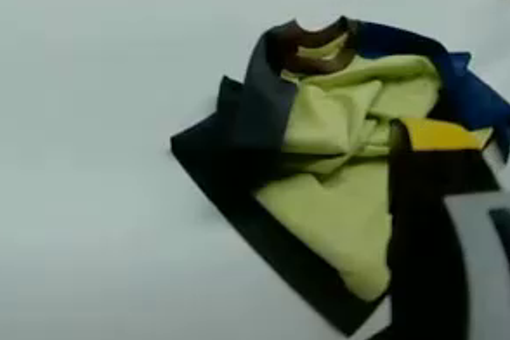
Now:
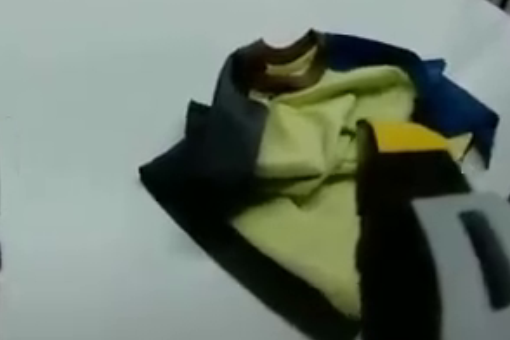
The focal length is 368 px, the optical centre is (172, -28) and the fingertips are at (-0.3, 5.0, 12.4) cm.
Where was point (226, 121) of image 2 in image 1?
[257, 98]
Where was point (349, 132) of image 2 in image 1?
[375, 117]
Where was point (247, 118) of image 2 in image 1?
[277, 96]
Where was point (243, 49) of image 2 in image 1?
[277, 29]
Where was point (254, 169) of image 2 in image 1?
[280, 144]
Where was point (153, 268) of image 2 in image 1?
[175, 237]
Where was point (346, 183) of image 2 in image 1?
[370, 166]
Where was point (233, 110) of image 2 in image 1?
[264, 88]
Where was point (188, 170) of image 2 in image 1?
[218, 142]
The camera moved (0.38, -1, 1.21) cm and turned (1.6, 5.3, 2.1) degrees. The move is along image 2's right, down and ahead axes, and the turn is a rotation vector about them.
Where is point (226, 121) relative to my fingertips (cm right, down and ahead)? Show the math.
In image 1: (257, 98)
Lens distortion: too large to triangulate
Depth by eye ~ 23.5 cm
Right of the camera ~ 3.7 cm
Down from the camera ~ 10.2 cm
Offset = (right, down, depth) - fingertips = (3.7, 10.2, 23.5) - (-0.3, 5.0, 12.4) = (4.0, 5.2, 11.1) cm
Between the fingers? no
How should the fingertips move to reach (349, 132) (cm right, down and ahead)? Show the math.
In image 1: (375, 117)
Lens distortion: too large to triangulate
Depth by eye ~ 27.8 cm
Right of the camera ~ 15.8 cm
Down from the camera ~ 14.3 cm
Offset = (right, down, depth) - fingertips = (15.8, 14.3, 27.8) - (-0.3, 5.0, 12.4) = (16.1, 9.3, 15.4) cm
Between the fingers? no
